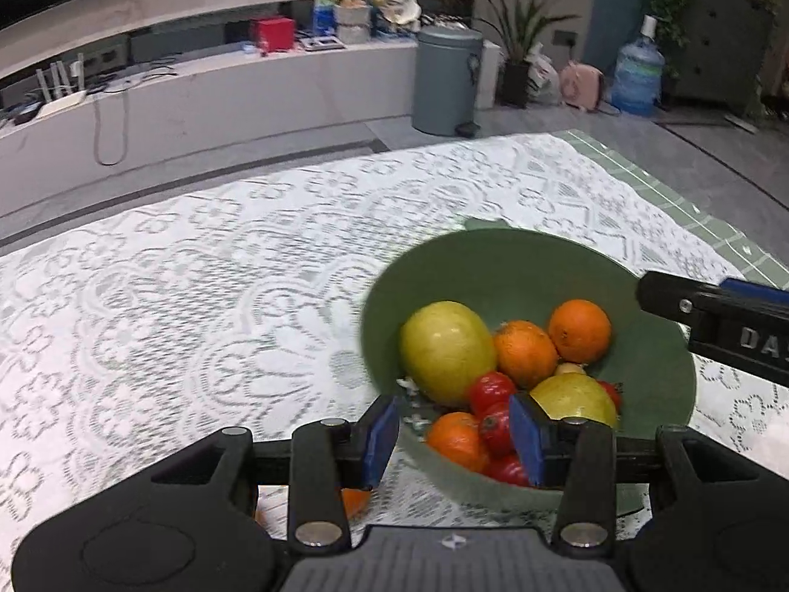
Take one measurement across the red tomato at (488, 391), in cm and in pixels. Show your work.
True size: about 2.6 cm
Opposite edges: (470, 403), (510, 379)
Apparent size = sqrt((510 - 470)^2 + (403 - 379)^2) = 47 px
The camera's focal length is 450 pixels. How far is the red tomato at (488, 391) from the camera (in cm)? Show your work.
Distance = focal length * true size / apparent size = 450 * 2.6 / 47 = 24.9 cm
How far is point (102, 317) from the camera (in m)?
0.31
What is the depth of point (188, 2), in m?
1.21
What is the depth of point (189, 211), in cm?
43.5
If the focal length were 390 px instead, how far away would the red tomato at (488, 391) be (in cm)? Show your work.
Distance = focal length * true size / apparent size = 390 * 2.6 / 47 = 21.6 cm
